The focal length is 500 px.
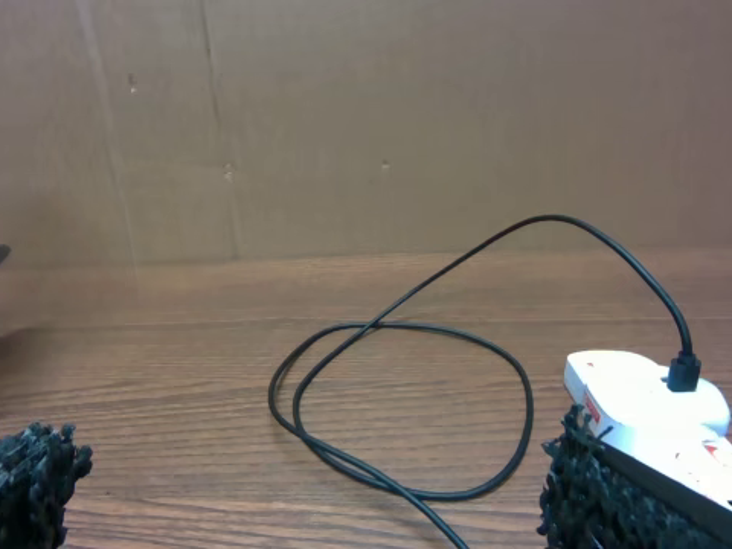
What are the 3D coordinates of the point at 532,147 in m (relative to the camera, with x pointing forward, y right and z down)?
(0.589, 0.190, -0.147)

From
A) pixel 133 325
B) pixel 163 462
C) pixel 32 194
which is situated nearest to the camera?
pixel 163 462

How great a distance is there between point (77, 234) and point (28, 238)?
73mm

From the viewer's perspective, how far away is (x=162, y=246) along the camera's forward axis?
0.637m

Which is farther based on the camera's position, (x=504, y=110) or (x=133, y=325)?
(x=504, y=110)

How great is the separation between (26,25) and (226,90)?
0.786 ft

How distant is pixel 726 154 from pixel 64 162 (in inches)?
30.85

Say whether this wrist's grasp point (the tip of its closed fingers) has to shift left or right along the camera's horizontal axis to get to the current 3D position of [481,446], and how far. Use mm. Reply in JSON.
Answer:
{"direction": "right", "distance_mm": 87}

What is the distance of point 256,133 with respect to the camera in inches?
22.75

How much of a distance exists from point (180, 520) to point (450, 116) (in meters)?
0.481

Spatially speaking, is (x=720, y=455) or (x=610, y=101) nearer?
(x=720, y=455)

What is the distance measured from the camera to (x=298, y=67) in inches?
21.60

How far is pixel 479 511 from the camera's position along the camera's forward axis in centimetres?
29.7

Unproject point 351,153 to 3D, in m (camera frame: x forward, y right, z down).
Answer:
(0.589, -0.019, -0.144)

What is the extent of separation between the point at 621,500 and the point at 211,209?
1.966 feet

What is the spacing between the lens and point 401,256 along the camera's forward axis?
63.0 cm

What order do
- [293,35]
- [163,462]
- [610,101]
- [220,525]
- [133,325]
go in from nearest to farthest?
1. [220,525]
2. [163,462]
3. [133,325]
4. [293,35]
5. [610,101]

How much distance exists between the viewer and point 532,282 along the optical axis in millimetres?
558

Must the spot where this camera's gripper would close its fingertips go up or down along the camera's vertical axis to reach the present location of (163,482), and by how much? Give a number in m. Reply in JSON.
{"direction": "down", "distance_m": 0.103}

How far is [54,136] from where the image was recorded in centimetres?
57.6

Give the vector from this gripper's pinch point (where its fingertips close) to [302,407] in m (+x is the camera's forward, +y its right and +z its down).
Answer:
(0.285, -0.040, 0.068)

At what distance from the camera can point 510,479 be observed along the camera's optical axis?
0.318 meters

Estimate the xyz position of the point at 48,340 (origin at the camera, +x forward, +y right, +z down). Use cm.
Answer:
(47.5, -32.6, 6.8)

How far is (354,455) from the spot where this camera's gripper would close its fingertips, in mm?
258

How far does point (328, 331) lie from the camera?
474 millimetres

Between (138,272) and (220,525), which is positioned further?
(138,272)

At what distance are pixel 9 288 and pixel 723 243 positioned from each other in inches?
34.81
